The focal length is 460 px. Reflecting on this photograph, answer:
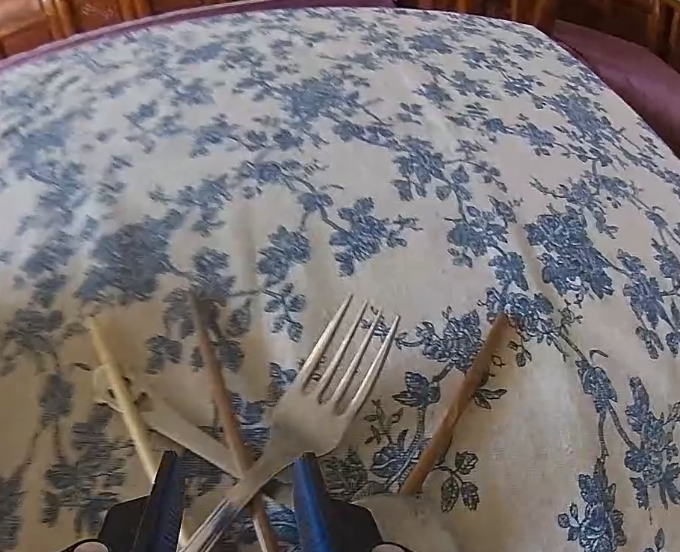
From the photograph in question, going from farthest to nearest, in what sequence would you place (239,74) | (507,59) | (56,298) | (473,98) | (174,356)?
(507,59) → (239,74) → (473,98) → (56,298) → (174,356)

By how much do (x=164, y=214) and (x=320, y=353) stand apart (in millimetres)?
125

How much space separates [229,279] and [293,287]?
1.17 inches

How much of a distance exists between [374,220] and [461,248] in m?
0.046

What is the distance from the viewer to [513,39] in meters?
0.483

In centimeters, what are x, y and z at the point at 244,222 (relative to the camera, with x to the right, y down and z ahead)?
(-4.8, -2.8, 23.2)

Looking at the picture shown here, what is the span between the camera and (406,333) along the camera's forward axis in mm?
188

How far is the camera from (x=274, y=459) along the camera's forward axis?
5.65 inches

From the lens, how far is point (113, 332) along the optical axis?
0.602 ft

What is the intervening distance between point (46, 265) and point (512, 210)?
0.850 feet

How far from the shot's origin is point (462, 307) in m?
0.199

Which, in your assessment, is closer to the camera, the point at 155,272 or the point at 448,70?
the point at 155,272

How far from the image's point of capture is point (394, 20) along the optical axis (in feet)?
1.627

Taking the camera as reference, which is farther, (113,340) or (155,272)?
(155,272)

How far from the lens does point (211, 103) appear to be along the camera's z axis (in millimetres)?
334

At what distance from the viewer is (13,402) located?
0.157 meters

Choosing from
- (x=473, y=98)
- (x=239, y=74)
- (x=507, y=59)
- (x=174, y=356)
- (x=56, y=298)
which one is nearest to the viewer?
(x=174, y=356)

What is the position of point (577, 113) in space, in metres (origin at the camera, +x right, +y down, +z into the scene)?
(0.213, -0.147, 0.350)

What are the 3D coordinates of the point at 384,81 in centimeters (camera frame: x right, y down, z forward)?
(4.3, -16.1, 35.9)

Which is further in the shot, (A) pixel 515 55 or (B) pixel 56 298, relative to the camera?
(A) pixel 515 55

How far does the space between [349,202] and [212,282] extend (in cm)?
8.6

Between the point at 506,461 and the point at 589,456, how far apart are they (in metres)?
0.039

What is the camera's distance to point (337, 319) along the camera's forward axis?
19.1 centimetres
